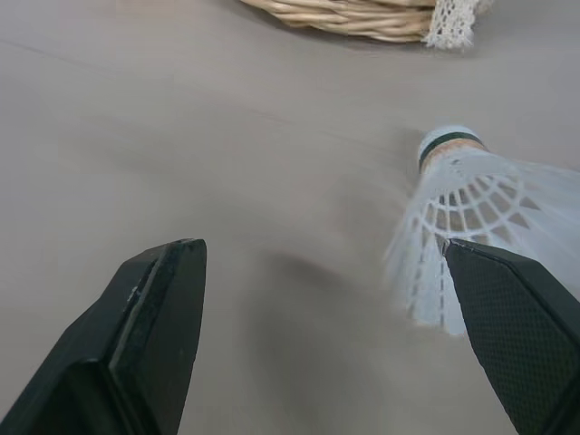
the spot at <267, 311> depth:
10.6cm
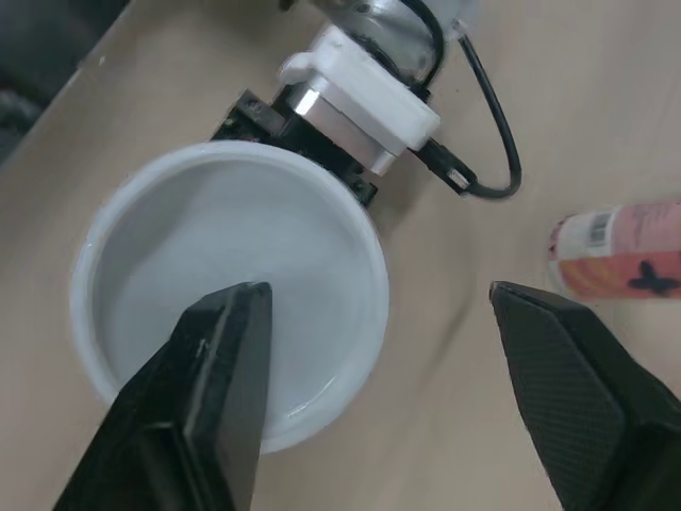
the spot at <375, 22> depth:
16.0cm
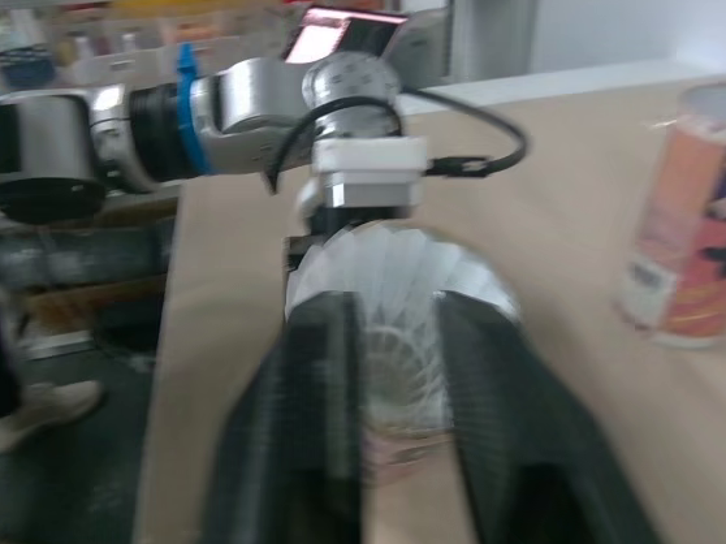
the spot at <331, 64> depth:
27.9cm
